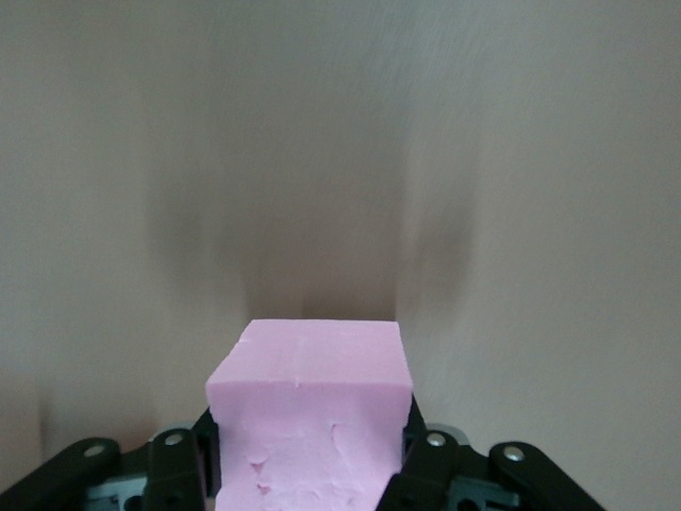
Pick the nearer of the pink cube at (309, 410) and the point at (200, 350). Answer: the pink cube at (309, 410)
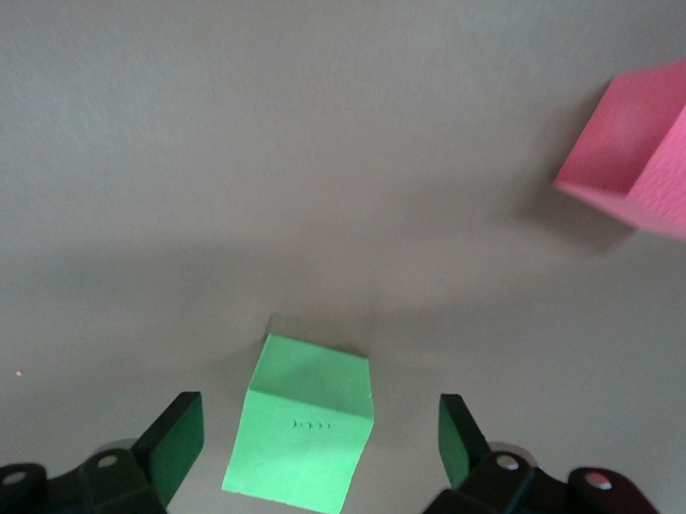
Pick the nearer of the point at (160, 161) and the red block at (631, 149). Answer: the red block at (631, 149)
